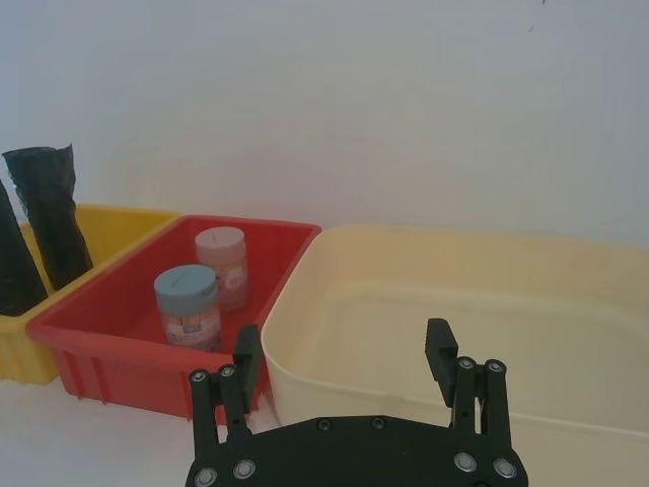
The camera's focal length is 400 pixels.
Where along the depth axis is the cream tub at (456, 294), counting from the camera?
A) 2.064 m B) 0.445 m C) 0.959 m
B)
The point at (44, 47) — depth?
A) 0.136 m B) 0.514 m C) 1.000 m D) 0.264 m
B)
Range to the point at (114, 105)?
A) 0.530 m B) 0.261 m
A)
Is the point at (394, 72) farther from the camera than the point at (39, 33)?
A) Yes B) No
B)
